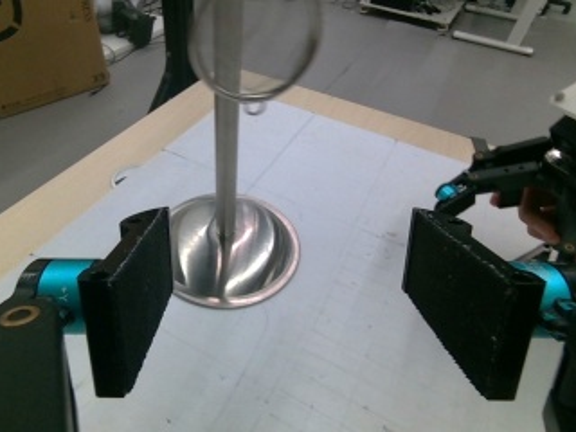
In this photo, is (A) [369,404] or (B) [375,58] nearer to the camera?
(A) [369,404]

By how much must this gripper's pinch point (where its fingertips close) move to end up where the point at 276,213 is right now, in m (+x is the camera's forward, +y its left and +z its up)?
(0.311, 0.013, 0.010)

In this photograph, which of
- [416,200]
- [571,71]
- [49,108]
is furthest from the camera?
[571,71]

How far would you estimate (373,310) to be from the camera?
35.9 cm

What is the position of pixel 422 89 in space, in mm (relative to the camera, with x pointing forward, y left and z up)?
(2194, -722, 691)

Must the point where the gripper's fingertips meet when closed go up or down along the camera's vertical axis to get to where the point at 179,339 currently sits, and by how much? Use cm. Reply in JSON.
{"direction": "down", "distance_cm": 9.3}

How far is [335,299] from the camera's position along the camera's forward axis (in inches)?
14.21

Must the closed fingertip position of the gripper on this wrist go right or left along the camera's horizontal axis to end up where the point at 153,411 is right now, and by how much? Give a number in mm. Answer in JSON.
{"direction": "left", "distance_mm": 95}

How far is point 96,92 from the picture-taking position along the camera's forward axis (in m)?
1.758

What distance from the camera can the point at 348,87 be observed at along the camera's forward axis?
6.939 feet

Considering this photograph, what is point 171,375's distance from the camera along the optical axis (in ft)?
0.950

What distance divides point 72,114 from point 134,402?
1667 millimetres

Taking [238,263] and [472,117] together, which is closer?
[238,263]

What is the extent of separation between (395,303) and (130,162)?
0.352 meters

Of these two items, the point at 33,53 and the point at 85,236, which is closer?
the point at 85,236

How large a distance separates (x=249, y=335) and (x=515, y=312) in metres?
0.272

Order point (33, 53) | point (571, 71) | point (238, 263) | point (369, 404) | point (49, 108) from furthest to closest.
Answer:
1. point (571, 71)
2. point (49, 108)
3. point (33, 53)
4. point (238, 263)
5. point (369, 404)

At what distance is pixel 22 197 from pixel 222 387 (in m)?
1.268

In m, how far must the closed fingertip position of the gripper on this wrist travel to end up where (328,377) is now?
0.229

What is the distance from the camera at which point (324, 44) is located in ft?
8.318

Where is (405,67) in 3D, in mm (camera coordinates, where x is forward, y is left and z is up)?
(2390, -694, 884)

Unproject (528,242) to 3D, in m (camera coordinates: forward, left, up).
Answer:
(0.451, -0.261, -0.029)

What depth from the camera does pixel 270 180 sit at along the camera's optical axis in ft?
1.535

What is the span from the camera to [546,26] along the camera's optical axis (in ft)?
10.873

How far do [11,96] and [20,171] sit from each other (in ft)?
1.415

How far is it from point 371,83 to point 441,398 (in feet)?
6.845

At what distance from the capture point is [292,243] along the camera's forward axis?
15.56 inches
